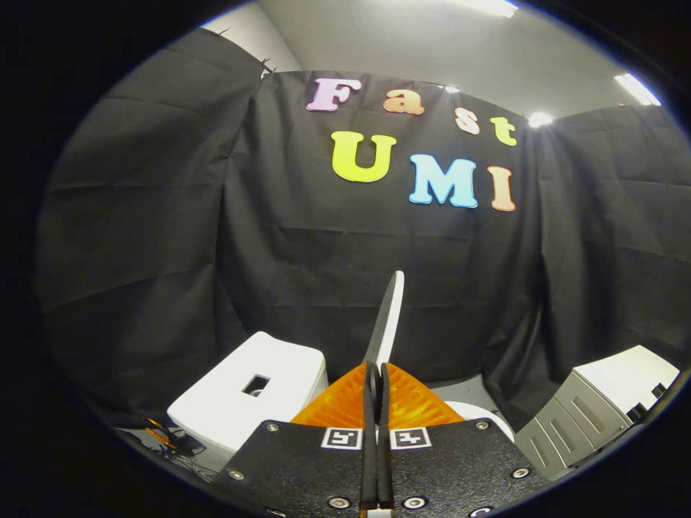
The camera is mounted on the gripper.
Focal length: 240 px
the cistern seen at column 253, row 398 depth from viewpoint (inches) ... 12
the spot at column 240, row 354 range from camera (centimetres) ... 41
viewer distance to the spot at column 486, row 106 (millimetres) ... 1083
